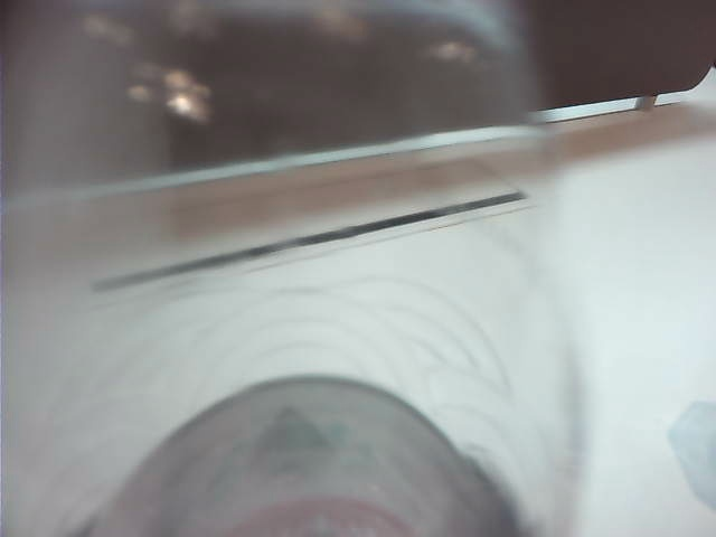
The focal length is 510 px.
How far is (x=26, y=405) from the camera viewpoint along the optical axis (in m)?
0.26

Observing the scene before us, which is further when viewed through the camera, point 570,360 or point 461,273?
point 461,273

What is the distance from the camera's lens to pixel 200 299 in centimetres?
32.5

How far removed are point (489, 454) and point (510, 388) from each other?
4.6 cm

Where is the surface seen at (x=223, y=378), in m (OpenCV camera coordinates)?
(-0.078, 0.059, 0.276)

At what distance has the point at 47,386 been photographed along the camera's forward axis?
268 millimetres

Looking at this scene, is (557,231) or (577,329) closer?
(577,329)

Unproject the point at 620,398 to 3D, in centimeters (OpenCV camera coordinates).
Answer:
(13.3, 6.8, 26.9)

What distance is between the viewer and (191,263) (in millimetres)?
356

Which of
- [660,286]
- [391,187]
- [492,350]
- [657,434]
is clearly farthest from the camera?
[391,187]

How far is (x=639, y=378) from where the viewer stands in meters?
0.28

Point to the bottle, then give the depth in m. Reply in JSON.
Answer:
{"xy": [292, 337], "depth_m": 0.299}

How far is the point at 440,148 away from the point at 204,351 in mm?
361

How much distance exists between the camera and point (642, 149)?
0.57 m

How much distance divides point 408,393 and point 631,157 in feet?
1.41

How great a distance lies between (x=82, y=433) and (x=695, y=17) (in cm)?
74.3

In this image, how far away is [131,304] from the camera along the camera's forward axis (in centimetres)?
31.9

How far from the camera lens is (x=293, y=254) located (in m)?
0.37
